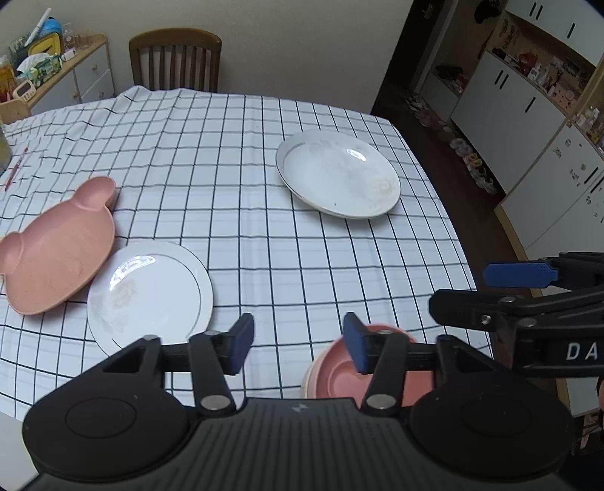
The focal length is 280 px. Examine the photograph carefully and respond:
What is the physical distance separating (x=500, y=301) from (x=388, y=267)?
29.1 centimetres

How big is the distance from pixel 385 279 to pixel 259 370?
0.20 meters

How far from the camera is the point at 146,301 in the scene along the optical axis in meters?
0.29

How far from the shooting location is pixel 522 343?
71 mm

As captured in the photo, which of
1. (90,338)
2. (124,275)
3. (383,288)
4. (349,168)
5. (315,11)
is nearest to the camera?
(90,338)

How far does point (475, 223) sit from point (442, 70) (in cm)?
175.6

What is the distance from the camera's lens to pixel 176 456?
0.04 metres

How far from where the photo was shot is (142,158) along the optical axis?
0.41 meters

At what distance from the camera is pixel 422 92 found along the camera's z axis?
249.0 centimetres

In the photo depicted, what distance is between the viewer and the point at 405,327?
336 millimetres

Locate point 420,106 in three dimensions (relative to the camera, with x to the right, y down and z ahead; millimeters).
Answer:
(1200, -1433, 2346)

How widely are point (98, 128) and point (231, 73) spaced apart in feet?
2.73

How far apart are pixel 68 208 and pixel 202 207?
212 mm

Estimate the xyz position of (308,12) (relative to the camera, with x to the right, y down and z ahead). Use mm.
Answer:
(41, -974, 845)

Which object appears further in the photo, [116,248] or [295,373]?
[116,248]

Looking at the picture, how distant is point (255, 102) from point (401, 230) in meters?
0.41

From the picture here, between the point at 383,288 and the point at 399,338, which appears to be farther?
the point at 383,288

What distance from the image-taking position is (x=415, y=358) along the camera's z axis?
8.8 centimetres

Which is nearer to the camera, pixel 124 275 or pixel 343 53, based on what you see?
pixel 124 275

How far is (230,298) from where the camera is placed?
316 mm

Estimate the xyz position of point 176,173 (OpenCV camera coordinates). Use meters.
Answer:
(-0.193, -0.122, 0.404)

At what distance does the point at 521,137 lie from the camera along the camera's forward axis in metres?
1.42

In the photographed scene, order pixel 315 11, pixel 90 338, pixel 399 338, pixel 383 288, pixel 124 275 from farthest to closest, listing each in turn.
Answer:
pixel 315 11, pixel 383 288, pixel 124 275, pixel 90 338, pixel 399 338
